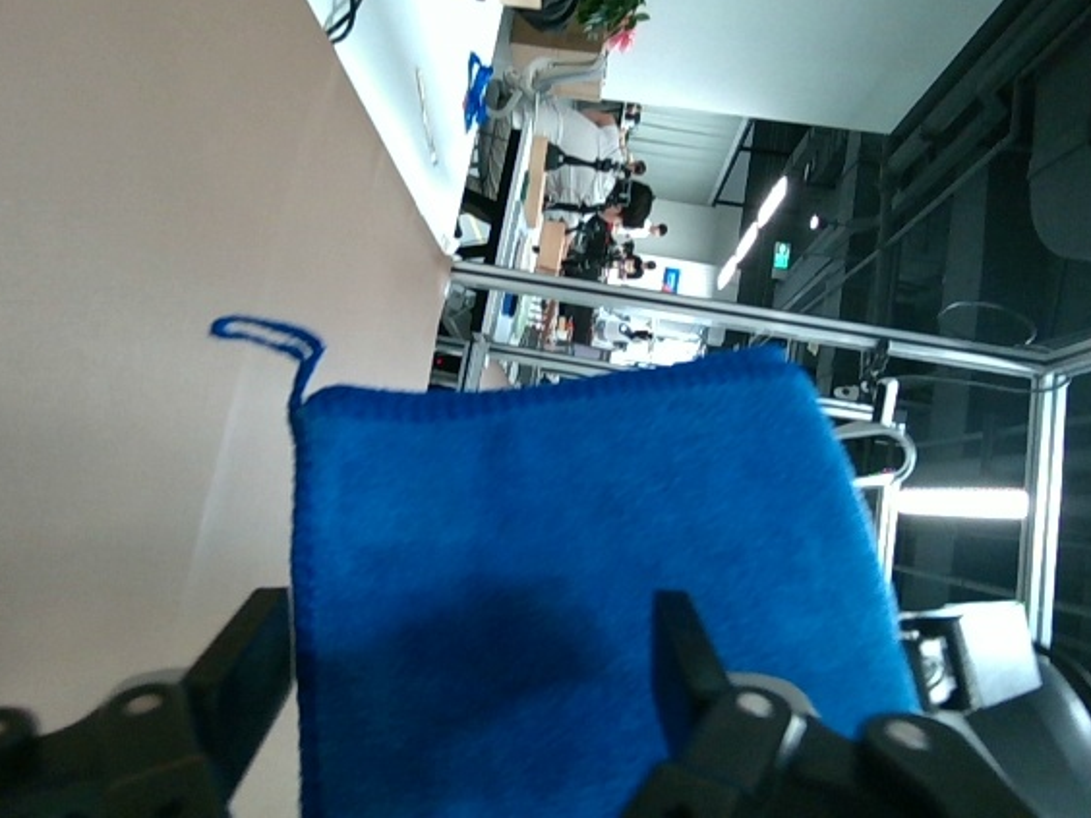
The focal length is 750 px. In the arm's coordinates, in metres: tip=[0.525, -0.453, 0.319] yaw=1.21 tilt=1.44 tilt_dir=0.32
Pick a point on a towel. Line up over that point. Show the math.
Towel: pixel (573, 546)
Where the gripper would land: (471, 645)
Offset right in the image ~ 0.025 m
Offset up in the image ~ 0.004 m
Image right, in the arm's axes = (cos(yaw), sin(yaw)) = (cos(1.21), sin(1.21)) = (0.353, 0.936)
Image up, in the arm's axes = (-sin(yaw), cos(yaw)) = (-0.936, 0.353)
Move = offset right * image right + offset up * image up = 0.025 * (0.353, 0.936) + 0.004 * (-0.936, 0.353) = (0.005, 0.025) m
Target = tip + move = (0.525, -0.453) + (0.005, 0.025) = (0.530, -0.428) m
Length of the move = sqrt(0.005**2 + 0.025**2) = 0.025 m
Lined up already (within 0.02 m)? 0.025 >= 0.02, so no
